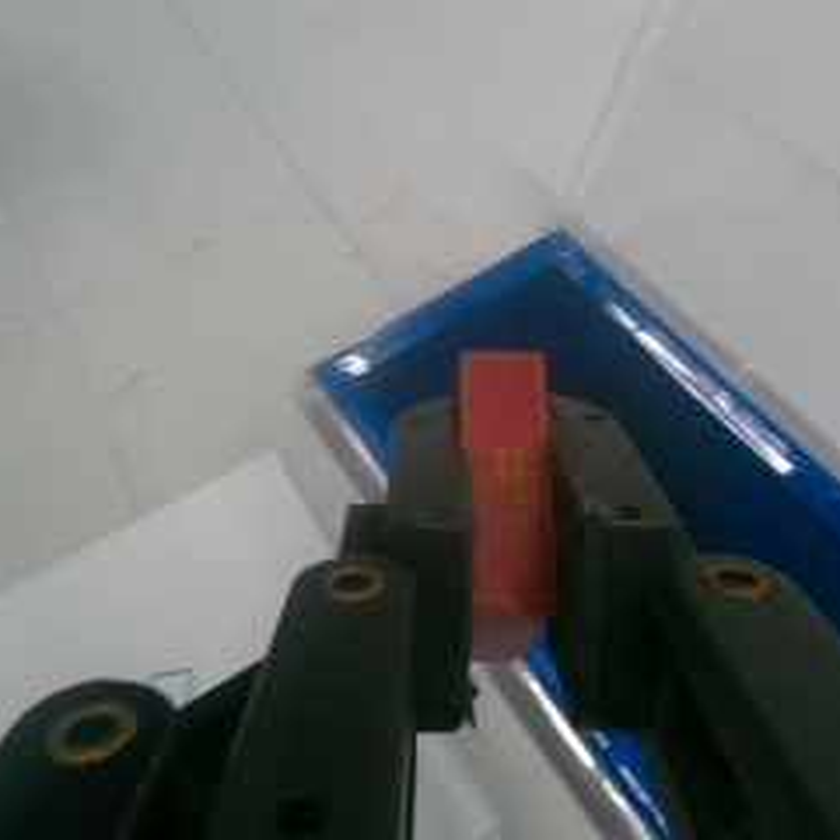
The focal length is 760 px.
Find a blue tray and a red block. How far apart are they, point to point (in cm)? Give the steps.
Blue tray: pixel (740, 474), depth ≈ 17.5 cm
Red block: pixel (505, 488), depth ≈ 9.1 cm
Gap in the image plane ≈ 6.3 cm
Depth gap = 17.5 - 9.1 = 8.4 cm
Total distance = sqrt(gap in the image plane^2 + depth gap^2) = sqrt(6.3^2 + 8.4^2) = 10.5 cm
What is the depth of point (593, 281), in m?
0.206
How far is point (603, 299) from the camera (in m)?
0.204
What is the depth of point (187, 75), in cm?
29.7
